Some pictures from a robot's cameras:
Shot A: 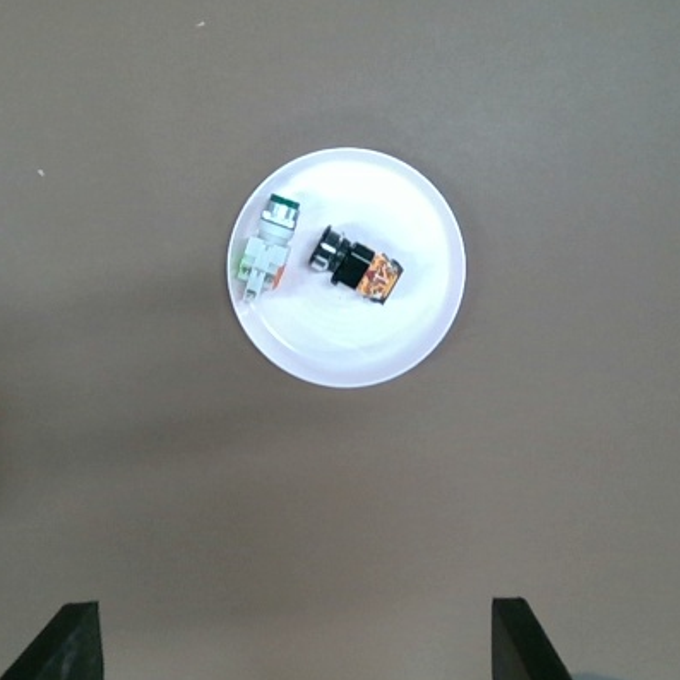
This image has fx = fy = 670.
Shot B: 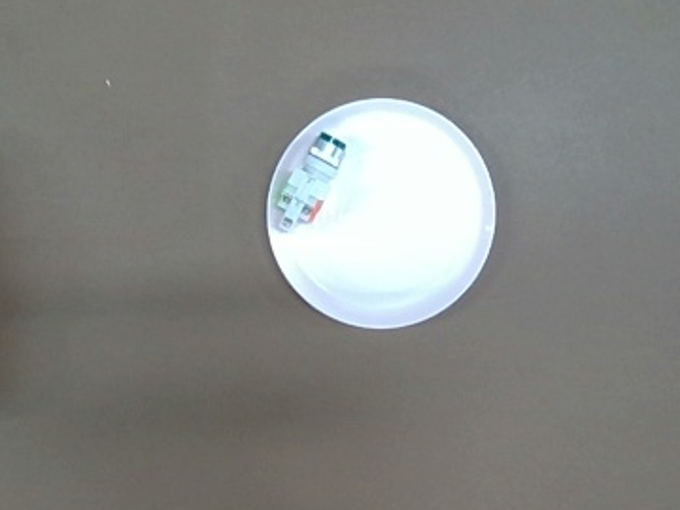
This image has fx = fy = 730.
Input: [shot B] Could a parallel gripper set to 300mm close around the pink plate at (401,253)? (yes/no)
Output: Yes
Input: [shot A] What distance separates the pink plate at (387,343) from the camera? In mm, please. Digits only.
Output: 546
